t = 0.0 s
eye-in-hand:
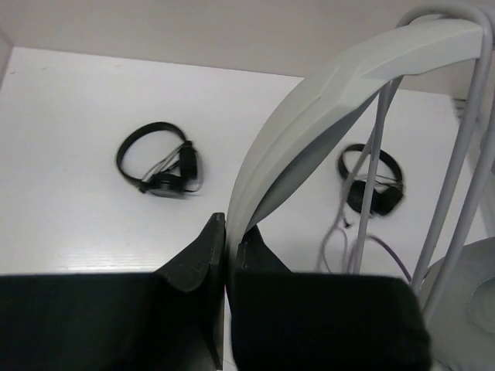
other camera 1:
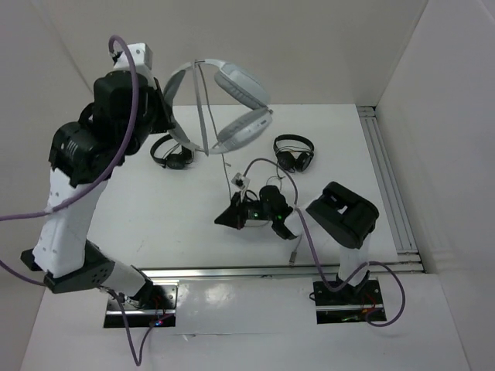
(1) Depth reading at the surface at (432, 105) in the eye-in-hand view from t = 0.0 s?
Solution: 81.1 centimeters.
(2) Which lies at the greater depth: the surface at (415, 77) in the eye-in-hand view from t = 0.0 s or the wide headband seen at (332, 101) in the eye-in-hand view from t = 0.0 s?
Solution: The surface at (415, 77) in the eye-in-hand view from t = 0.0 s.
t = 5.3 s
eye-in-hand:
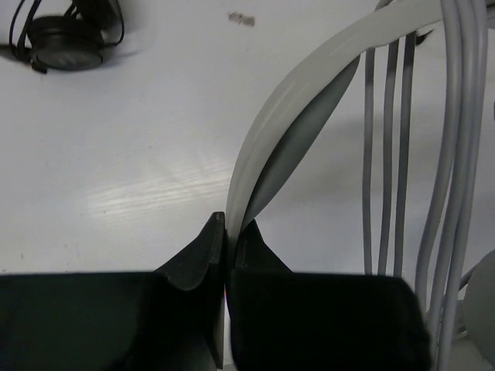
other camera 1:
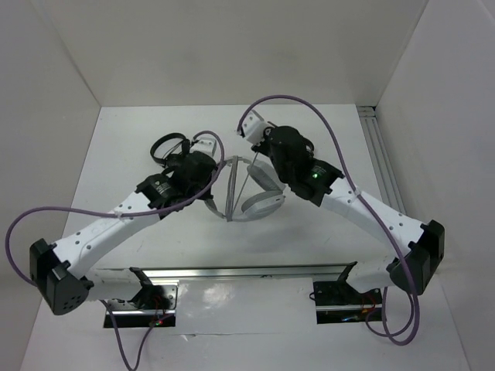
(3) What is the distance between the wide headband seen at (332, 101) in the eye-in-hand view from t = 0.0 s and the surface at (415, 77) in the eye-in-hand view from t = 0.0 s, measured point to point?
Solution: 82.6 centimeters.
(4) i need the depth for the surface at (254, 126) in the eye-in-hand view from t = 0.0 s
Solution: 69.7 centimeters.
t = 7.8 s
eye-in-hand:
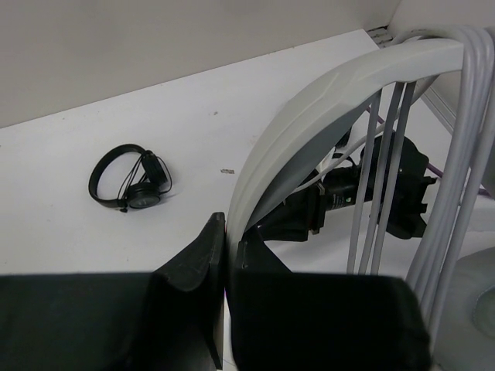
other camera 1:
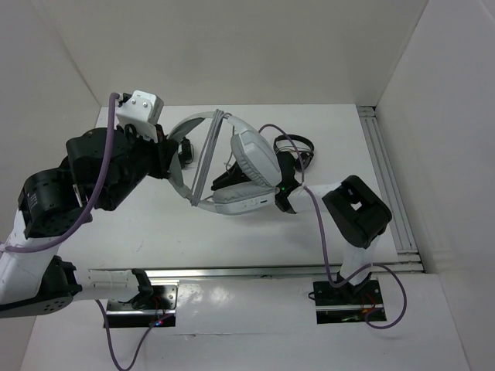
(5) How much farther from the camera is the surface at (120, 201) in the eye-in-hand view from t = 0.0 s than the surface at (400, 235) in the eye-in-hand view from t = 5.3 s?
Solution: 25.1 centimeters.
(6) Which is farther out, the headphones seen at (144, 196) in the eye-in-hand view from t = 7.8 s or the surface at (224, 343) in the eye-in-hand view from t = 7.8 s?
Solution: The headphones seen at (144, 196) in the eye-in-hand view from t = 7.8 s.
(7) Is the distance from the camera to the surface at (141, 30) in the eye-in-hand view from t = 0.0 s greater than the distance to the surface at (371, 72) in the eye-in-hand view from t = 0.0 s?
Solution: Yes.
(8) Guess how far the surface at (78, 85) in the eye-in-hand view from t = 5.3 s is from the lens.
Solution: 34.4 centimeters.
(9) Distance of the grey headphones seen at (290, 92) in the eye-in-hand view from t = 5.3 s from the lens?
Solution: 9.9 centimeters.
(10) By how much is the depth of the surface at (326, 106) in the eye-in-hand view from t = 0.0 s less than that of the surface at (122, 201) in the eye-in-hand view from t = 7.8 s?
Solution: 51.0 centimeters.
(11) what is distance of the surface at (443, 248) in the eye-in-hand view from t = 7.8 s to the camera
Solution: 11.4 centimeters.
